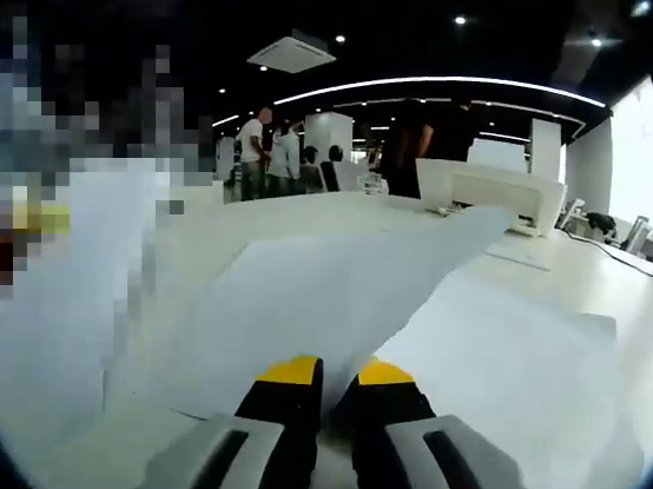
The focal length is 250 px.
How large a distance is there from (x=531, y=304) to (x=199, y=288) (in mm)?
305

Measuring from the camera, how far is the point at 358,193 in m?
1.023

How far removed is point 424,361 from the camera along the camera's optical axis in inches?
4.81

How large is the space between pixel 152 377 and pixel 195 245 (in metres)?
0.239

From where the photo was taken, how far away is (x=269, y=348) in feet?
0.416

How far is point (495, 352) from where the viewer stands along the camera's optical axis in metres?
0.120

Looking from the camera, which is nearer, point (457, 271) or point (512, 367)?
point (512, 367)

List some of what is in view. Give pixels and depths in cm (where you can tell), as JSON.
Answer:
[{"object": "white table", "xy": [617, 314]}, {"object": "white printer", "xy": [487, 190], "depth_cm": 52.9}, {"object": "large white sheet", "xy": [334, 290]}]

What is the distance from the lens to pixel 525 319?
0.487 feet

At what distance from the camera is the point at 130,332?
12.3 cm

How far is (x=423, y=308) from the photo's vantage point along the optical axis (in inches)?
7.01

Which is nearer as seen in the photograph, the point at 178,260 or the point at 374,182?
the point at 178,260

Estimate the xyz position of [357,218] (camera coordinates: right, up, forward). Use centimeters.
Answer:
(6.3, 5.3, 50.2)

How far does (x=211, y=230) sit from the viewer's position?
1.271 ft

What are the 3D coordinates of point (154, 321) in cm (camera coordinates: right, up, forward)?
(-12.4, -5.4, 14.1)

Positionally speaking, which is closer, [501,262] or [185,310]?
[185,310]

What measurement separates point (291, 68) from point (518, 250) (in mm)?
3723

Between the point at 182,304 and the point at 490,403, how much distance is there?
0.701ft
